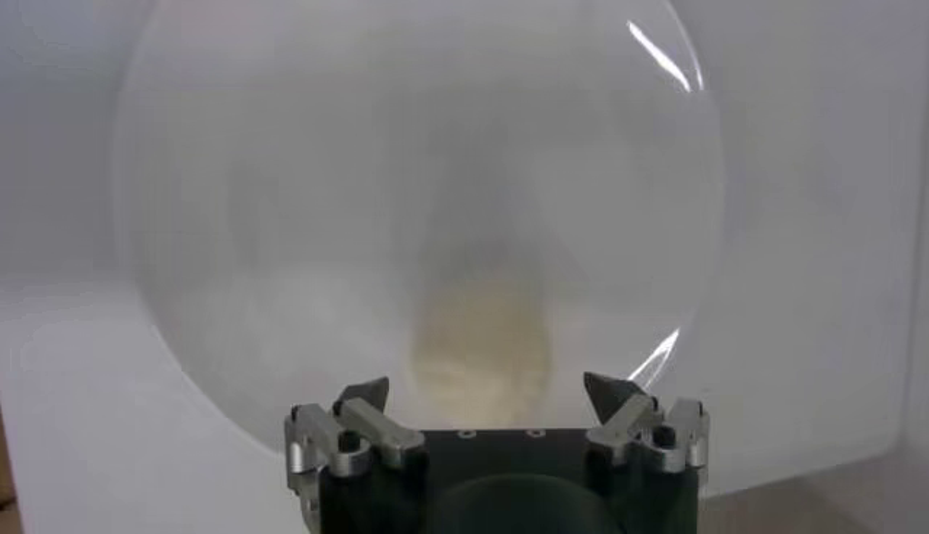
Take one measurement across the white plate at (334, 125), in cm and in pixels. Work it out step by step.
True size ~ 32.5 cm
Opposite edges: (118, 223), (720, 223)
Apparent size = 720 - 118 = 602 px
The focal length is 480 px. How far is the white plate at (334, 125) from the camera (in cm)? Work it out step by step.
Distance from the camera = focal length * true size / apparent size = 480 * 32.5 / 602 = 25.9 cm
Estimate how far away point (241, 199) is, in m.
0.234
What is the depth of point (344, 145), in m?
0.244
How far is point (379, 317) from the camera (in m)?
0.260
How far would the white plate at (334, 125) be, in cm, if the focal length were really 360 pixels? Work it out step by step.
Distance from the camera = focal length * true size / apparent size = 360 * 32.5 / 602 = 19.4 cm
